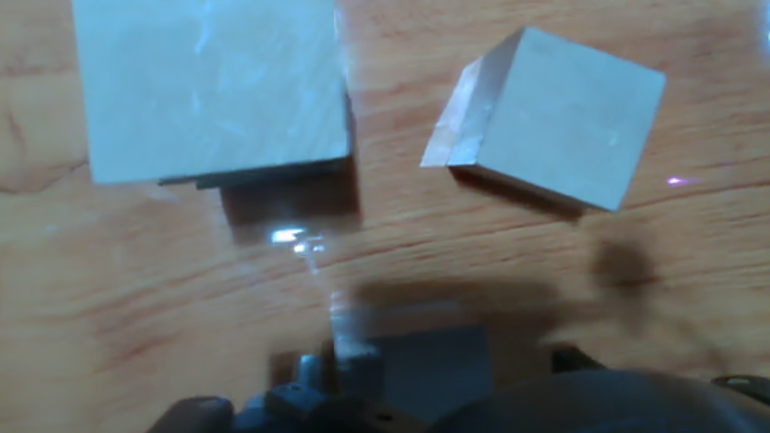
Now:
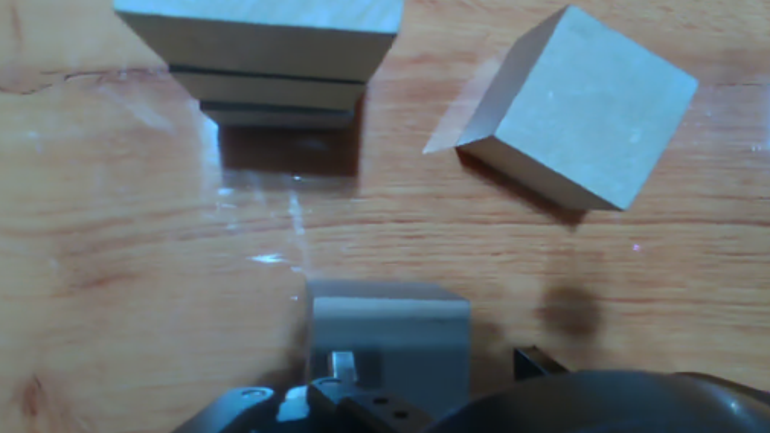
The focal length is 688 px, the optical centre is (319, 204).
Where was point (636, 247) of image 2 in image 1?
[640, 229]
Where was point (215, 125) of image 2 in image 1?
[217, 188]
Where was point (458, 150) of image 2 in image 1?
[449, 168]
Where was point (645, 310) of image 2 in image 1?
[658, 287]
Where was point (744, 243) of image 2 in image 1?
[745, 205]
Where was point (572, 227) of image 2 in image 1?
[574, 222]
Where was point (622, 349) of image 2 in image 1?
[642, 328]
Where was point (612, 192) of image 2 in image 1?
[600, 197]
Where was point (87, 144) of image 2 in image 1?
[103, 226]
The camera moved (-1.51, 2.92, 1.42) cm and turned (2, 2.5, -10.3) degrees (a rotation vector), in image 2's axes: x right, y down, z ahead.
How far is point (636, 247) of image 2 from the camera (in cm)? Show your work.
In image 1: (640, 229)
Lens distortion: small
Without the rotation = (640, 229) rotated by (-2, -2.5, 10.3) degrees = (594, 306)
Shift in y = 306 - 247 = 59 px
Pixels from centre = 306 - 204 = 102 px
Depth = (focal length · move down - pixels from centre · move ahead) / shift = (688 · 2.92 - 102 · 1.42) / 59 = (2008.96 - 144.84) / 59 = 1864.12 / 59 = 31.6 cm
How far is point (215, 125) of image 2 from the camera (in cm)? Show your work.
In image 1: (217, 188)
Lens distortion: small
Without the rotation = (217, 188) rotated by (-2, -2.5, 10.3) degrees = (189, 191)
Shift in y = 191 - 125 = 66 px
Pixels from centre = 191 - 204 = -13 px
Depth = (focal length · move down - pixels from centre · move ahead) / shift = (688 · 2.92 - (-13) · 1.42) / 66 = (2008.96 - (-18.46)) / 66 = 2027.42 / 66 = 30.7 cm
